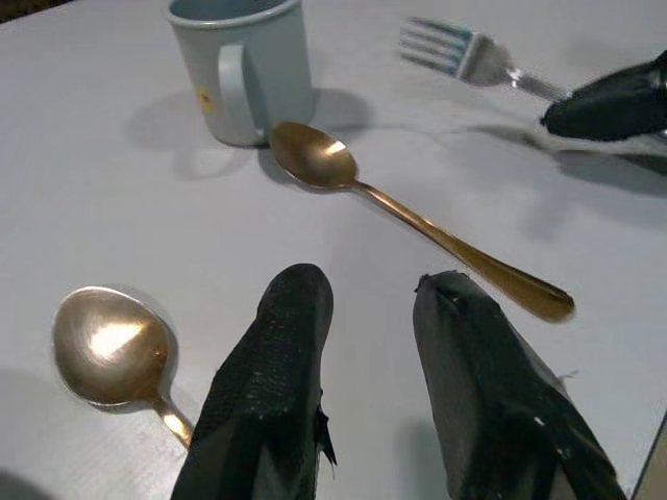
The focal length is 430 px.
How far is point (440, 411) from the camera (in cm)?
8.0
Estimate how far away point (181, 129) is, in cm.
29.8
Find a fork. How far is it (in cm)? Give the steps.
Pixel: (469, 56)
Endpoints: (477, 85), (493, 39)
Size in pixels = sqrt((493 - 477)**2 + (85 - 39)**2) = 49 px
Actual size ~ 2.6 cm
Depth = focal length * actual size / size in pixels = 430 * 2.6 / 49 = 22.8 cm
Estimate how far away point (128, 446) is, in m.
0.162
